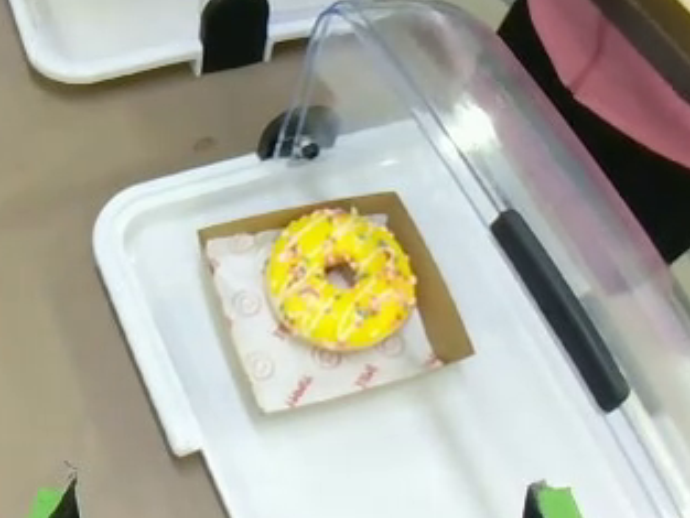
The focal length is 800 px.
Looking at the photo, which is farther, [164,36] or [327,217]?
[164,36]

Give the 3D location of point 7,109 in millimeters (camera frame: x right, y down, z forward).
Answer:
(-250, -114, 550)

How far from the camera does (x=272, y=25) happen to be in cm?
62.0

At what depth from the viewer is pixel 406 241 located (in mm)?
525

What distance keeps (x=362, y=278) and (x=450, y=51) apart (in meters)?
0.16

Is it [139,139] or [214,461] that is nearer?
[214,461]

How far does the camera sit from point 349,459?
1.525ft

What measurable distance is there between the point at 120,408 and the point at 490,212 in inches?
9.88

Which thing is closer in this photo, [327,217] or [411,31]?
[411,31]

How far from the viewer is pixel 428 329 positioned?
1.675 feet

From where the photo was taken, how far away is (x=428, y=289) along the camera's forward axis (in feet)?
1.68

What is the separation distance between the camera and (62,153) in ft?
1.77

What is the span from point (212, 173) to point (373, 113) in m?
0.13

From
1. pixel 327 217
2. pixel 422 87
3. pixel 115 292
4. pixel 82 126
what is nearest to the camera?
pixel 422 87

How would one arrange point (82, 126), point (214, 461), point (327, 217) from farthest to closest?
point (82, 126) → point (327, 217) → point (214, 461)

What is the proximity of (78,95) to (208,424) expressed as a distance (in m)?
0.28

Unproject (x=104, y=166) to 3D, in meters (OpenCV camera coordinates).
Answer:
(-0.169, -0.066, 0.542)

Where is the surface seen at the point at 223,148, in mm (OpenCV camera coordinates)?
(-88, -81, 573)

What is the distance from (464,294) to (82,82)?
31.3 centimetres

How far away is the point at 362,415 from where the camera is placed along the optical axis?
48.2 cm

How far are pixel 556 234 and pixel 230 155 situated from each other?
0.964 feet

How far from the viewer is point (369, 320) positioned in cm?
48.4

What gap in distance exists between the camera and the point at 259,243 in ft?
1.69
